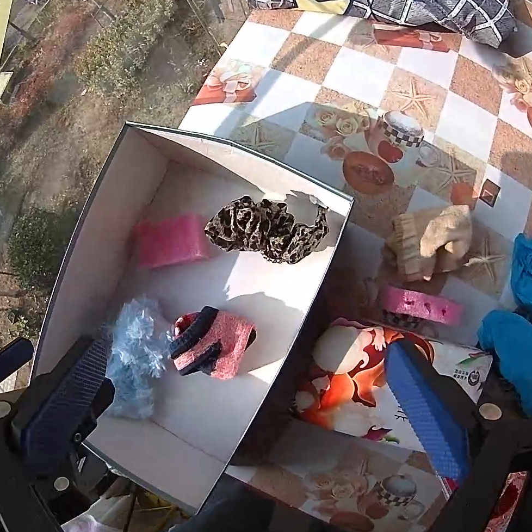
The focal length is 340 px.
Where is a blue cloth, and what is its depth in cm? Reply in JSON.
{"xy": [519, 348], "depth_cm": 18.9}
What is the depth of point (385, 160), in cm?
30.8
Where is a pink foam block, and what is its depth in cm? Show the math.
Pixel: (174, 240)
Endpoints: (168, 218), (175, 263)
Size in pixels = sqrt((175 - 168)^2 + (263 - 218)^2) = 46 px
True size: about 4.7 cm
Distance from the camera = focal length * true size / size in pixels = 340 * 4.7 / 46 = 34.7 cm
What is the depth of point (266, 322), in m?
0.317
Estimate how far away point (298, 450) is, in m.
0.292
